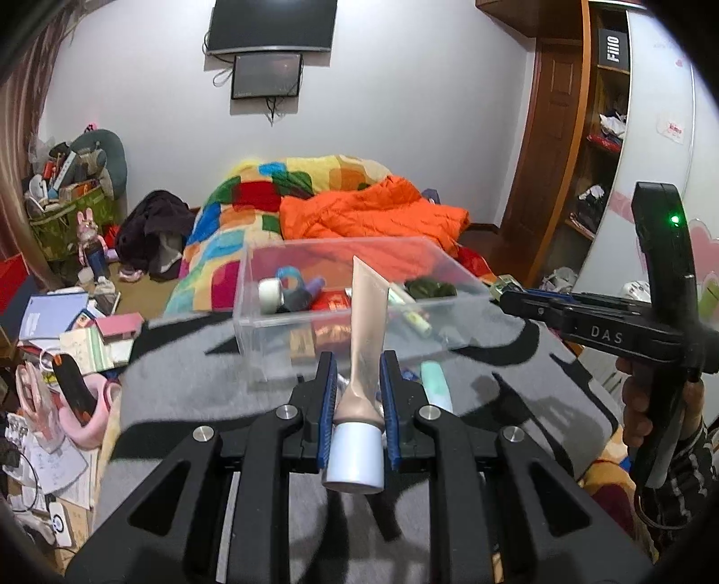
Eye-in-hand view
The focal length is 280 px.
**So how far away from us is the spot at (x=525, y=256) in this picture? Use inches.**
82.9

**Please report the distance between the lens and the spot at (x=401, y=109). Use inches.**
62.6

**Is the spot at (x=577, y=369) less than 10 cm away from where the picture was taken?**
no

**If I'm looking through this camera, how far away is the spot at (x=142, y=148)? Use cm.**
115.4

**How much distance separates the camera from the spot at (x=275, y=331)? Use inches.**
8.4

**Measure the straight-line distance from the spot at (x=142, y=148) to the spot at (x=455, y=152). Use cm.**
226.5

